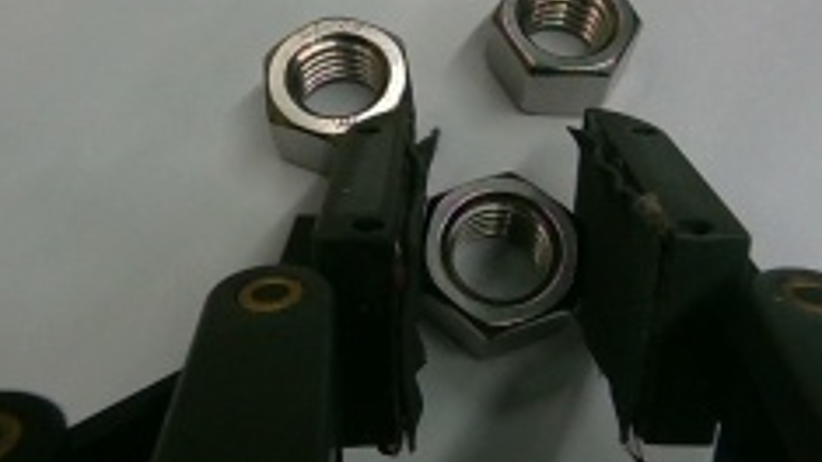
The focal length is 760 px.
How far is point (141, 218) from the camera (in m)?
0.108
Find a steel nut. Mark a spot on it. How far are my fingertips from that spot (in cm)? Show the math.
Where the fingertips would meet: pixel (495, 194), depth ≈ 11.2 cm
Steel nut: pixel (491, 211), depth ≈ 9.6 cm
Ahead = object depth - fingertip depth = 9.6 - 11.2 = -1.6 cm
Right of the fingertips ≈ -0.2 cm
Down from the fingertips ≈ 0.1 cm
Straight-line distance = √(ahead² + right² + down²) = √((-1.6)² + (-0.2)² + 0.1²) = 1.6 cm
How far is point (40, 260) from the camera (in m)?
0.105
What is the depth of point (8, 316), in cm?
10.1
